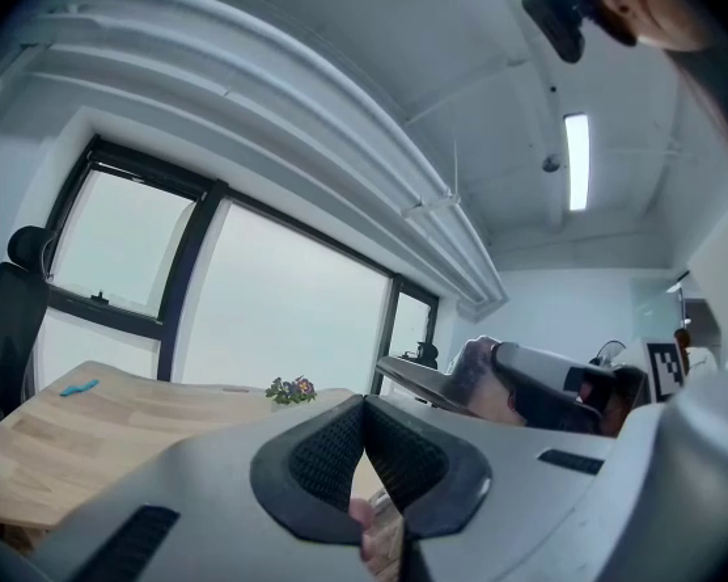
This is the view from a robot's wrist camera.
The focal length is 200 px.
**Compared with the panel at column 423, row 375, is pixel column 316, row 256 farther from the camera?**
Yes

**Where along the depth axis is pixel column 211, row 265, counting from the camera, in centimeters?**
About 99.1 cm

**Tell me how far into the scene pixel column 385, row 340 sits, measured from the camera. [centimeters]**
About 184.7 cm

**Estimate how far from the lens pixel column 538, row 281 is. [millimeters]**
About 2417 mm

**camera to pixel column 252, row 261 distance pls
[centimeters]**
About 115.8 cm

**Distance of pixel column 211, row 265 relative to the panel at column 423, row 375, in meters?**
About 1.275 m

